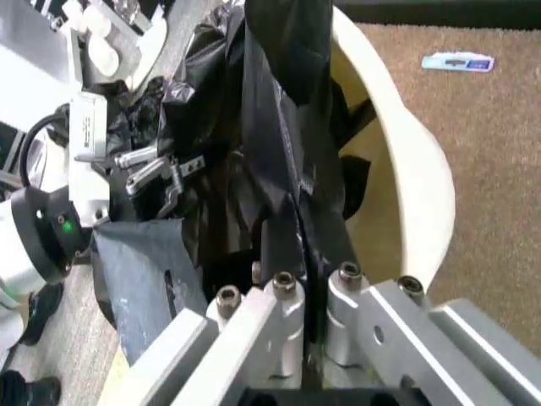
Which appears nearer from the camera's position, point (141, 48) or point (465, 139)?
point (465, 139)

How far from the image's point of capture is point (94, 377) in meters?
0.98

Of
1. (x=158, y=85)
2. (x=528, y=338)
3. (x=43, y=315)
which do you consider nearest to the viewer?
(x=528, y=338)

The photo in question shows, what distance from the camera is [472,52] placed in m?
0.47

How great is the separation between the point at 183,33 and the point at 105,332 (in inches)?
35.08

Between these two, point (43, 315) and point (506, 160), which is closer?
point (506, 160)

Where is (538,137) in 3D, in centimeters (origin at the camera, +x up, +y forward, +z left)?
(7.3, 39.8, -39.8)

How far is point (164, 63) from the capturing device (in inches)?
42.56

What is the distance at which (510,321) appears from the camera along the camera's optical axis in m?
0.37

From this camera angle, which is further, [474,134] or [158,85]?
[158,85]

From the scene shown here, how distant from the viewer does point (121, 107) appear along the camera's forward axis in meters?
1.01

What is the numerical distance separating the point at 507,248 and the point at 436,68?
265 millimetres

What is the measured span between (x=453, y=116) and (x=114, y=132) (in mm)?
1034

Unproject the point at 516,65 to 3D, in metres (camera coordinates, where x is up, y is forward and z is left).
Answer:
(0.167, 0.435, -0.400)

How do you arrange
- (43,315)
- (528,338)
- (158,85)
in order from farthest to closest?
(43,315)
(158,85)
(528,338)

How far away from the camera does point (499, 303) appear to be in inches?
15.00

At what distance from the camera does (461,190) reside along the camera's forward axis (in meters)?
0.44

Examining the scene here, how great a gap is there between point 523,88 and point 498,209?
0.496ft

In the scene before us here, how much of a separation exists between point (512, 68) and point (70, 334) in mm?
1532

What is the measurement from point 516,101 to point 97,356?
1274 mm

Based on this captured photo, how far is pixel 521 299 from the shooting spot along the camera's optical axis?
0.37 meters

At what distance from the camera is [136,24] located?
107.2 centimetres

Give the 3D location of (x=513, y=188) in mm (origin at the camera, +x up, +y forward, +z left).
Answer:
(18, 401, -366)
